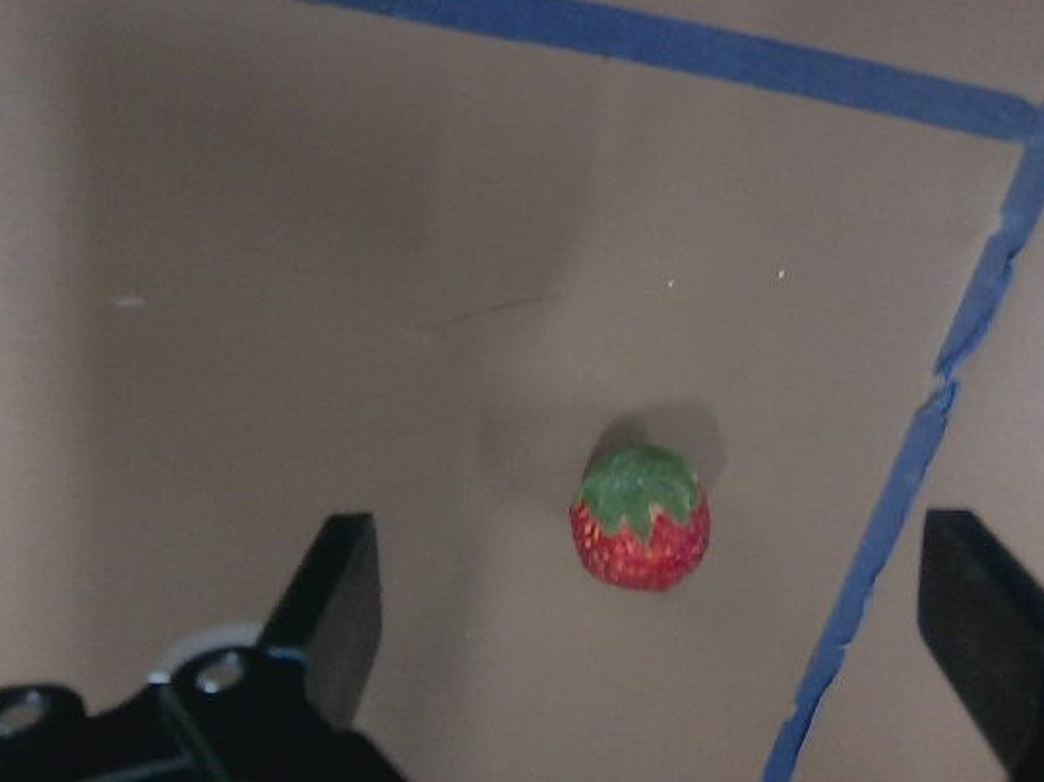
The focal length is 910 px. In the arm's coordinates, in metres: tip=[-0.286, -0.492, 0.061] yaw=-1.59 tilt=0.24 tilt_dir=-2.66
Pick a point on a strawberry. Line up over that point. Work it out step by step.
Strawberry: at (640, 519)
Where the gripper would land: (606, 382)
Error right in the image ≈ 0.004 m
Error up in the image ≈ -0.020 m
Image right, in the arm's axes = (cos(yaw), sin(yaw)) = (cos(-1.59), sin(-1.59)) = (-0.019, -1.000)
Image up, in the arm's axes = (-sin(yaw), cos(yaw)) = (1.000, -0.019)
Move = error right · image right + error up · image up = 0.004 · (-0.019, -1.000) + (-0.020) · (1.000, -0.019) = (-0.020, -0.004) m
New position = tip + move = (-0.286, -0.492) + (-0.020, -0.004) = (-0.306, -0.496) m
Distance to move = √((-0.020)² + (-0.004)²) = 0.02040 m
Lined up before the move (within 0.02 m)? 0.02040 ≥ 0.02, so no
